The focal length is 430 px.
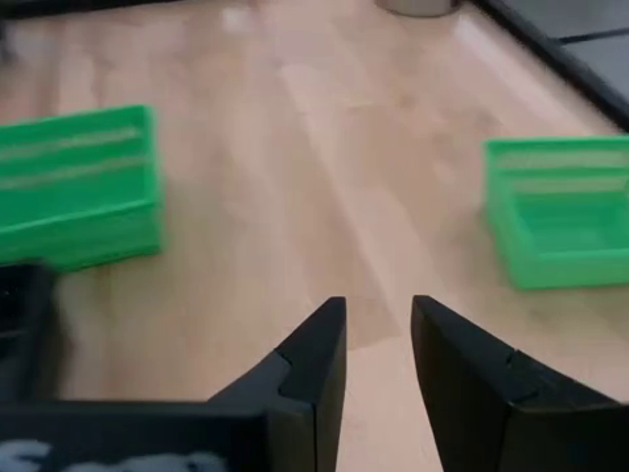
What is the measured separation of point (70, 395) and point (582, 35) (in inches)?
109.02

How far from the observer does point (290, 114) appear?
1.398ft

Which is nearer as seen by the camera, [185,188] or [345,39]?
[185,188]

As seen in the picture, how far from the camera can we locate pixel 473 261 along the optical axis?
311 millimetres

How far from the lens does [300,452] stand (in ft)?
0.151

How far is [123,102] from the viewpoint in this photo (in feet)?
1.454

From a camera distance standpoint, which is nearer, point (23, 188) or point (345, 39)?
point (23, 188)

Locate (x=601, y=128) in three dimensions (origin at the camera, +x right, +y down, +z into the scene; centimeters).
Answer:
(28.7, -10.7, 41.0)

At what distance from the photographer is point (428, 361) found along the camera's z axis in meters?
0.089

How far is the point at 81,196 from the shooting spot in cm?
35.5

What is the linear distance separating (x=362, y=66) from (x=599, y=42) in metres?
2.358

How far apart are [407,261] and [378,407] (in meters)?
0.110

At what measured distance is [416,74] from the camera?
47.2 centimetres

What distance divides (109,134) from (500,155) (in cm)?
30.4

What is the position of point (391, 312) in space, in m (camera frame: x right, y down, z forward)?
(0.052, 0.052, 0.286)

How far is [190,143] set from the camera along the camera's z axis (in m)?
0.400

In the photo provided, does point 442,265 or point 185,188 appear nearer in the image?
point 442,265

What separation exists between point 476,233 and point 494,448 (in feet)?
0.942

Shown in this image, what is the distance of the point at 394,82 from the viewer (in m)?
0.461

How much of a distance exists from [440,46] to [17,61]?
19.11 inches

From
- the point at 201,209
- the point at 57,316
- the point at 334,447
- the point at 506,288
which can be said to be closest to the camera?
the point at 334,447

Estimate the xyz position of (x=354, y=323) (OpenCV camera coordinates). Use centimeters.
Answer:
(2.7, 5.8, 28.1)

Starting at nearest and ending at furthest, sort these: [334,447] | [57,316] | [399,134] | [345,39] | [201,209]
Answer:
1. [334,447]
2. [57,316]
3. [201,209]
4. [399,134]
5. [345,39]
